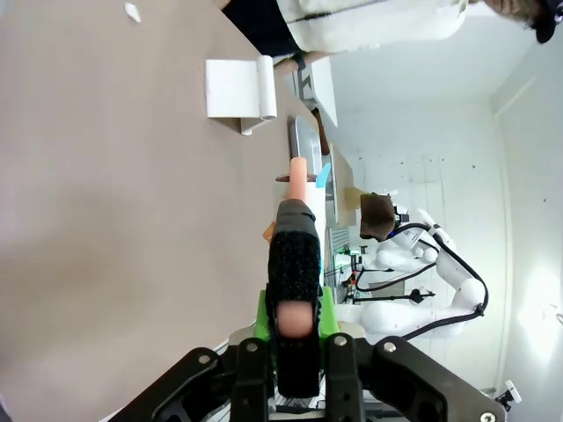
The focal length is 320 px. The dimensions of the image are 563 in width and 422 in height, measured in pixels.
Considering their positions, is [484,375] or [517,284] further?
[484,375]

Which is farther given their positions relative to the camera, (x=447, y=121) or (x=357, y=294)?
(x=447, y=121)

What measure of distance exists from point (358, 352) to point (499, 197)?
14.612 feet

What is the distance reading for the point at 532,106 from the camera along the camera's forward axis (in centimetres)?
244.7

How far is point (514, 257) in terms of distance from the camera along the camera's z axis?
328.4 cm

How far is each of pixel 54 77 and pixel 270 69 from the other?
35.3 centimetres

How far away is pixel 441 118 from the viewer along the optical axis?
3889mm

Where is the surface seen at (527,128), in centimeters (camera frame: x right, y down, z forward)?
(262.0, -108.0, 266.4)

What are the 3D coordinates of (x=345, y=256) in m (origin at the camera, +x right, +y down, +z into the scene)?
(0.447, 0.224, 2.433)

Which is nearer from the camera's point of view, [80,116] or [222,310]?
[80,116]

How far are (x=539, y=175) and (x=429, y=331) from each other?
9.231 ft

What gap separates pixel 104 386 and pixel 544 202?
3.622m

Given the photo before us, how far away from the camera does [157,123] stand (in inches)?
13.93

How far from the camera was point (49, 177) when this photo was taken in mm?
214

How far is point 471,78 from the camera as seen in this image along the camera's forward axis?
306.7 cm

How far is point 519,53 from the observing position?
2.295 m

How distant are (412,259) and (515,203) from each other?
2.283 meters

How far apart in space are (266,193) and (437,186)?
385.8 centimetres

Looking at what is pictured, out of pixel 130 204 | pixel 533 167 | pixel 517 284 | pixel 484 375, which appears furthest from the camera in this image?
pixel 484 375

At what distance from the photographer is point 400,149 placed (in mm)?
4099

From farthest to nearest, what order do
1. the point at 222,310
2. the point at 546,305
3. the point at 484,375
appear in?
the point at 484,375 → the point at 546,305 → the point at 222,310

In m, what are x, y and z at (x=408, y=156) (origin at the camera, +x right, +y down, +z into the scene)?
(1.652, -0.978, 4.062)

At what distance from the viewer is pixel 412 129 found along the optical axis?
13.266 ft
